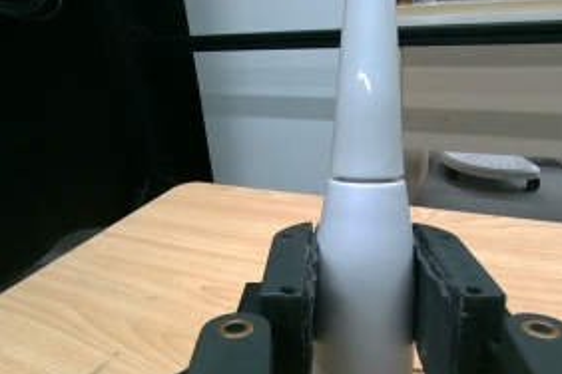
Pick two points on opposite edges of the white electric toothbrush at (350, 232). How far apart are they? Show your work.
Actual size ≈ 2.1 cm
Edges: (317, 231), (411, 234)
Size in pixels = sqrt((411 - 317)^2 + (234 - 231)^2) = 94 px
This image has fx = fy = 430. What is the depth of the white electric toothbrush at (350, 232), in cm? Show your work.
Distance from the camera = focal length * actual size / size in pixels = 430 * 2.1 / 94 = 9.6 cm
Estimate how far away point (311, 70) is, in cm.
132.9
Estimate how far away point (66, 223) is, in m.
1.291
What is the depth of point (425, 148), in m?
1.385
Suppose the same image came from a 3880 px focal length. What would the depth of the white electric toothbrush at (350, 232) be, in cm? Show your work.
Distance from the camera = focal length * actual size / size in pixels = 3880 * 2.1 / 94 = 86.7 cm
